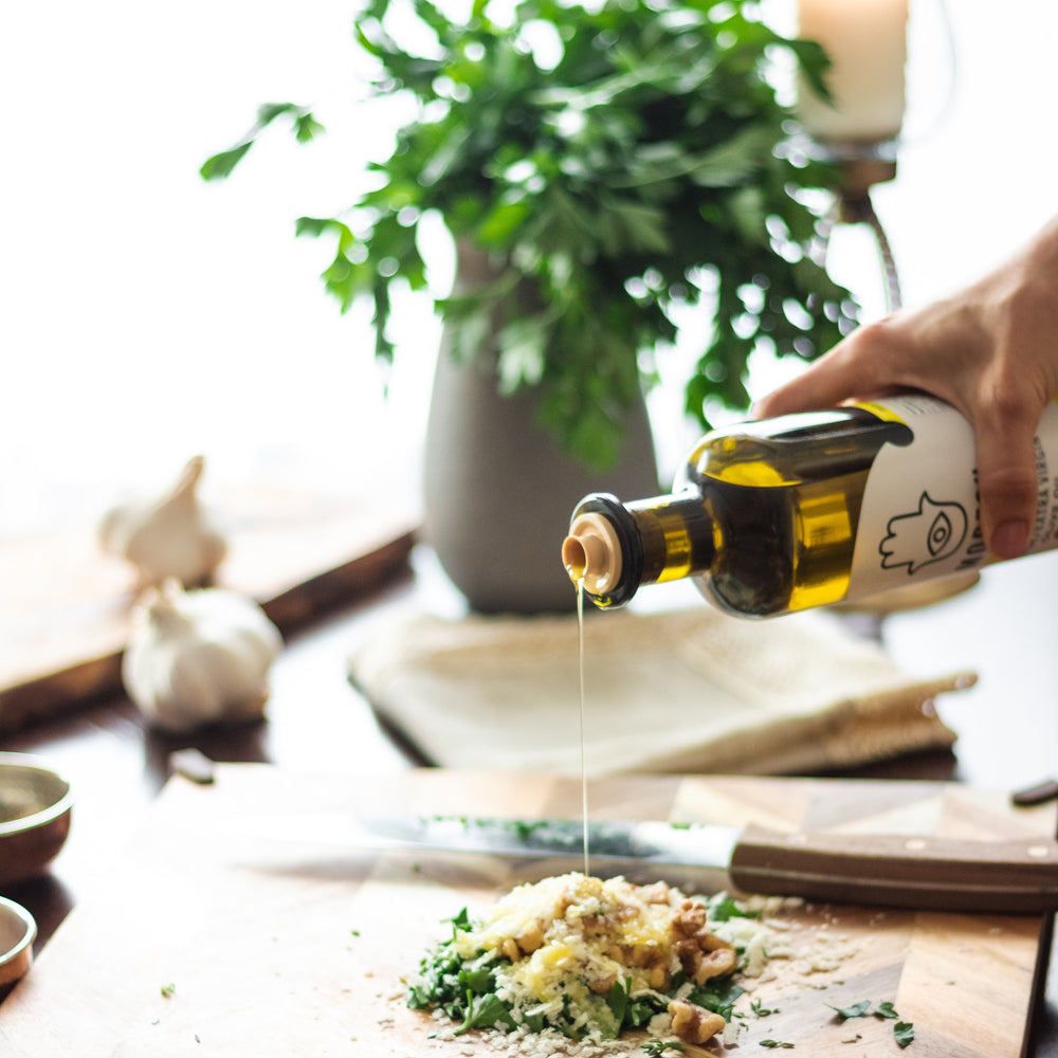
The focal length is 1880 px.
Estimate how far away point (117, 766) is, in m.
0.764
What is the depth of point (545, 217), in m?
0.706
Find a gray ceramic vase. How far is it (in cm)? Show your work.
Position in the image: (509, 488)
Edges: (461, 253), (541, 612)
Size in the image = sqrt((541 - 461)^2 + (612 - 253)^2) = 368 px
Actual size: about 16.2 cm
Distance from the camera = focal length * actual size / size in the image = 1880 * 16.2 / 368 = 82.8 cm
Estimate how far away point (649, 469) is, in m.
0.838
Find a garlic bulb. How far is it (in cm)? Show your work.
Position in the image: (198, 658)
Edges: (122, 667), (280, 648)
Size in the image = sqrt((280 - 122)^2 + (667 - 648)^2) = 159 px
Actual size: about 6.6 cm
Distance from the camera = focal length * actual size / size in the image = 1880 * 6.6 / 159 = 78.0 cm
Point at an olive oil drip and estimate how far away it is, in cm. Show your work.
Position in the image: (583, 754)
Edges: (579, 577), (585, 873)
Size in the image = sqrt((585 - 579)^2 + (873 - 577)^2) = 296 px
Actual size: about 9.9 cm
Distance from the camera = focal length * actual size / size in the image = 1880 * 9.9 / 296 = 62.9 cm
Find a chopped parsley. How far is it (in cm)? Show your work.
Position in the image: (572, 1000)
Edges: (411, 984), (737, 997)
Size in the image = sqrt((737 - 411)^2 + (997 - 984)^2) = 326 px
Actual size: about 10.1 cm
Distance from the camera = focal length * actual size / size in the image = 1880 * 10.1 / 326 = 58.2 cm
